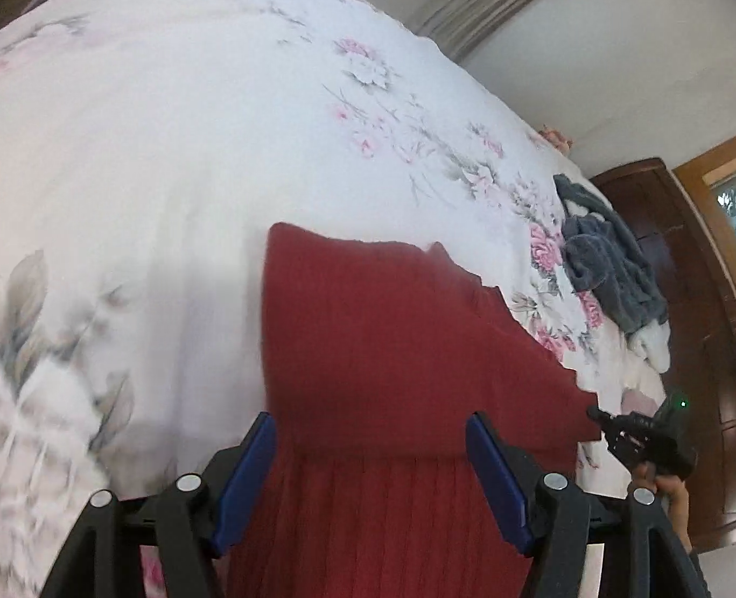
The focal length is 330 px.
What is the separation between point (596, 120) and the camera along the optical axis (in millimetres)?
1361

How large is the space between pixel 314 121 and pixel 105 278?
34.1cm

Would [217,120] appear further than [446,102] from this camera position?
No

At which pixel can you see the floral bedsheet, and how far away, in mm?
[156,178], 213 mm

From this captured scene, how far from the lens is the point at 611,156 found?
1.299 metres

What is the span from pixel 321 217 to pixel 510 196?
50.5cm

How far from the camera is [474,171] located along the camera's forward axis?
0.608 m

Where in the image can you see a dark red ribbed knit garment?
(371,340)

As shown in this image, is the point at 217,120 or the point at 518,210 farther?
the point at 518,210

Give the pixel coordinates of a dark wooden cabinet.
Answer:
(694, 297)

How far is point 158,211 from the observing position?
0.198 meters

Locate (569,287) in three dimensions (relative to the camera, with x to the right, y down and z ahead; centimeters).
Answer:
(44.6, -3.5, 63.6)

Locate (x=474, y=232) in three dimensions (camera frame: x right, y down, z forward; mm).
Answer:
(166, -106, 497)

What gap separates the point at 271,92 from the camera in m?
0.369

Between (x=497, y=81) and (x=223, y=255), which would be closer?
(x=223, y=255)

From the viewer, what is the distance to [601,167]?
1.338 m

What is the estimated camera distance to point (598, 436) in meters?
0.400

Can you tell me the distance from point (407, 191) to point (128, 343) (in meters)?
0.390

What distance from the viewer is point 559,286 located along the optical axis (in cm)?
60.5

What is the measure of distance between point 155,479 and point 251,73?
473mm
